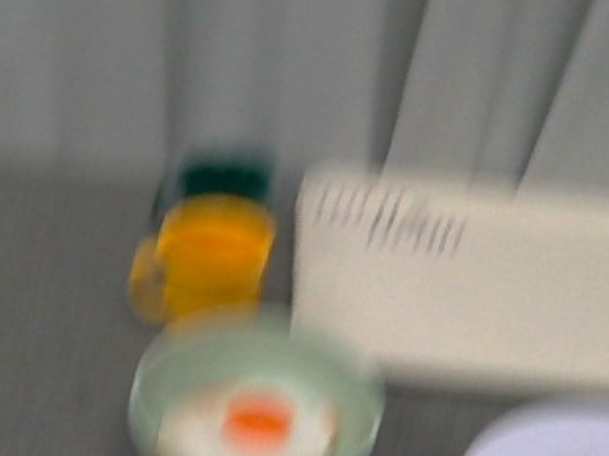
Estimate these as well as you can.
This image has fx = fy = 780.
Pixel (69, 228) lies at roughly 637 millimetres from the camera.
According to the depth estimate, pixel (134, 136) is 732 millimetres from the camera.
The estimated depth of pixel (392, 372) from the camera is 525 millimetres.
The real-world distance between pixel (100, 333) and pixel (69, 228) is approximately 146 millimetres.
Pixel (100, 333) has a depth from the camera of 522 millimetres.
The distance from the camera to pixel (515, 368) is 537 millimetres.
